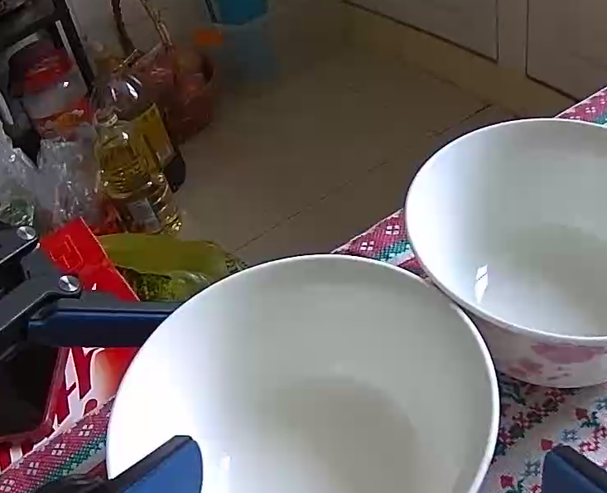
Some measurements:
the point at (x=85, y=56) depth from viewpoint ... 1.222 metres.
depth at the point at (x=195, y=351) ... 0.199 metres.
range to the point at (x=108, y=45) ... 1.479 metres.
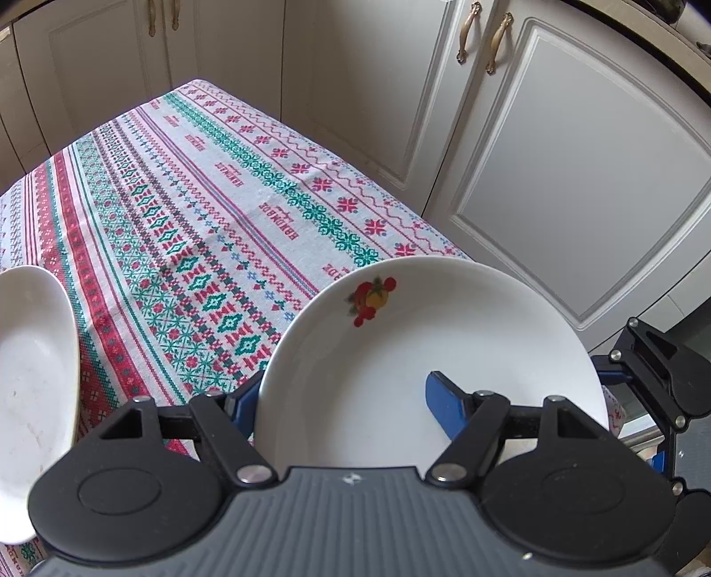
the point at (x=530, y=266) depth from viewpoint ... 0.708 metres.
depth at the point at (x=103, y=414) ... 0.140 metres.
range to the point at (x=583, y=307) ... 0.648 metres.
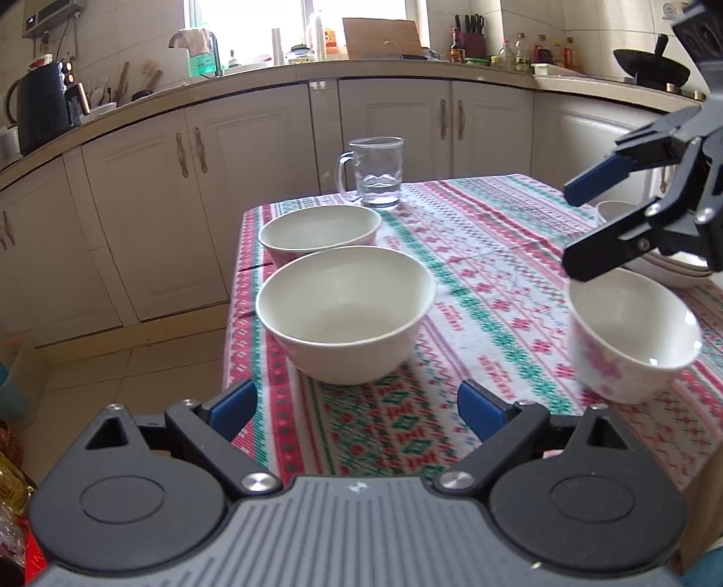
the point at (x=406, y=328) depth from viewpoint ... 0.175 metres.
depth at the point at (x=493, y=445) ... 0.070 metres.
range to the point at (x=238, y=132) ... 0.853 metres.
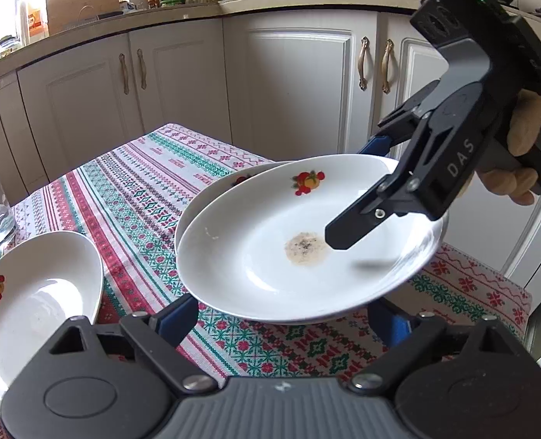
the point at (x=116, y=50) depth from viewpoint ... 0.710 metres.
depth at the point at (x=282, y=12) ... 0.713 metres.
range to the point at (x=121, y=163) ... 0.398 metres.
